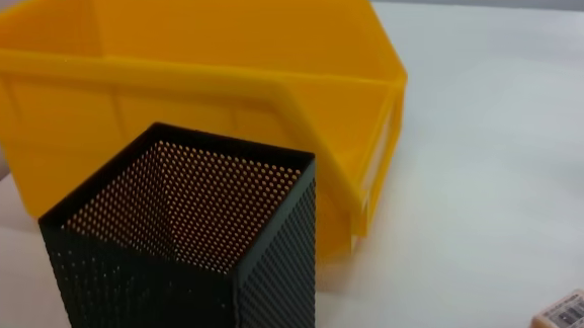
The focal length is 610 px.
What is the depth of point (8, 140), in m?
0.342
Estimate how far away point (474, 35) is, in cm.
57.7
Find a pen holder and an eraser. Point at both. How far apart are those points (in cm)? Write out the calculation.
Pen holder: pixel (199, 281), depth ≈ 18.0 cm
Eraser: pixel (562, 320), depth ≈ 27.6 cm
Difference in the image plane ≈ 15.6 cm
Depth difference = 27.6 − 18.0 = 9.6 cm
Distance = √(difference in the image plane² + depth difference²) = √(15.6² + 9.6²) = 18.3 cm
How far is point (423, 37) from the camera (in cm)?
58.3
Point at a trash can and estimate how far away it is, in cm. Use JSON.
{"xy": [189, 68], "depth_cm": 27.1}
